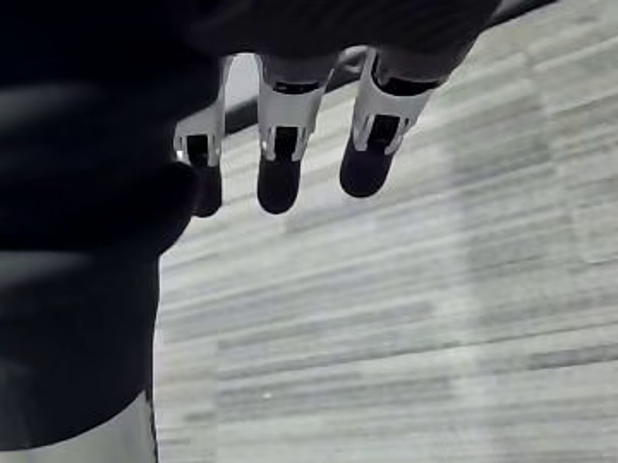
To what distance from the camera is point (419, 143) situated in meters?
0.750

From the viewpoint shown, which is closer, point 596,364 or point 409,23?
point 409,23

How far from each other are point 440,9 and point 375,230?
2.079 ft

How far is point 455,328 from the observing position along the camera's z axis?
2.030 ft

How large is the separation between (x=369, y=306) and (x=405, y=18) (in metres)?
0.598

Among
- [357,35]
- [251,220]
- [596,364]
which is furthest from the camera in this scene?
[251,220]

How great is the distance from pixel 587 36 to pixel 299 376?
0.537 metres

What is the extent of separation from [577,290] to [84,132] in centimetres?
63.2

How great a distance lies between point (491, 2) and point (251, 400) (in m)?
0.631

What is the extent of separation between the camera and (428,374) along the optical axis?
0.602m

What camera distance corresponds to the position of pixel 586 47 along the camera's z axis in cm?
73.2

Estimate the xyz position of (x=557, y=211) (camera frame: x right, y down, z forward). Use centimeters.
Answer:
(26.7, -1.7, 64.7)

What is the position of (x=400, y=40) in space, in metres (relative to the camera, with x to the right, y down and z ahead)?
(0.013, -0.028, 0.086)

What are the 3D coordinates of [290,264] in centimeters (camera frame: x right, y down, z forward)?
(-2.6, 4.7, 73.4)

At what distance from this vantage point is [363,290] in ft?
2.220

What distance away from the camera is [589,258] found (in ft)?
2.013

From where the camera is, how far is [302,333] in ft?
2.221

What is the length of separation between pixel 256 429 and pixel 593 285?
1.316ft

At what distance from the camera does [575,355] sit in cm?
57.2

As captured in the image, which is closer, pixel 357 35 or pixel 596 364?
pixel 357 35

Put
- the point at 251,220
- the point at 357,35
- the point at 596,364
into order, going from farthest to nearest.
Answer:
the point at 251,220 → the point at 596,364 → the point at 357,35

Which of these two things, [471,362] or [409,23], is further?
[471,362]

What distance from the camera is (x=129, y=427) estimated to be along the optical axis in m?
0.062
